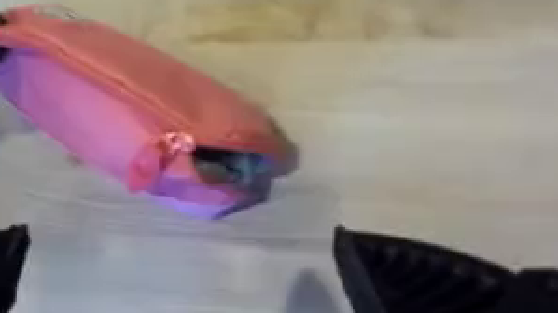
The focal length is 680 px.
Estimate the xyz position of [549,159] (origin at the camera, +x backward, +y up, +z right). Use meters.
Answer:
(-0.409, -0.002, 0.149)

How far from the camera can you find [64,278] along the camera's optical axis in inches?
18.00

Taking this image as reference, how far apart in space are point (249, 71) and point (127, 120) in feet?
0.36

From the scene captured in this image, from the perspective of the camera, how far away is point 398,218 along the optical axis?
418 millimetres

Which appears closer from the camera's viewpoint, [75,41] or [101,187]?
[75,41]

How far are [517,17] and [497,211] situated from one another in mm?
117

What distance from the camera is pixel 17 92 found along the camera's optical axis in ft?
1.41

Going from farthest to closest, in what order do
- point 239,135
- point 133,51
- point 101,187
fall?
point 101,187
point 133,51
point 239,135

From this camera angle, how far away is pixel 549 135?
412 mm

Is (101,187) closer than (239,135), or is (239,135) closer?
(239,135)

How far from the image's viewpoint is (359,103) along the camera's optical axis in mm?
440

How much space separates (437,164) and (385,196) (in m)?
0.04

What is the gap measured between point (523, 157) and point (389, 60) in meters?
0.10

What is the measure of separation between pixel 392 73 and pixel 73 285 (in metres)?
0.25

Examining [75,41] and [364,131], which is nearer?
[75,41]

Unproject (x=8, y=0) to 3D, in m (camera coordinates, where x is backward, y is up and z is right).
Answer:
(-0.520, 0.124, -0.214)

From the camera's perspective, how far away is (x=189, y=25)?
0.48 metres

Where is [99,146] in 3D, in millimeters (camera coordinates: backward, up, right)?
(-399, 6, -107)

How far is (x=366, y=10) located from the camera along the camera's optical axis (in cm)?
45.3

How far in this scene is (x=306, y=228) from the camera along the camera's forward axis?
16.87 inches

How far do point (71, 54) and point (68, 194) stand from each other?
125mm

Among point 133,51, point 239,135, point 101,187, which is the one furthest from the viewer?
point 101,187

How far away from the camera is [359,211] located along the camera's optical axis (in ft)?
1.39
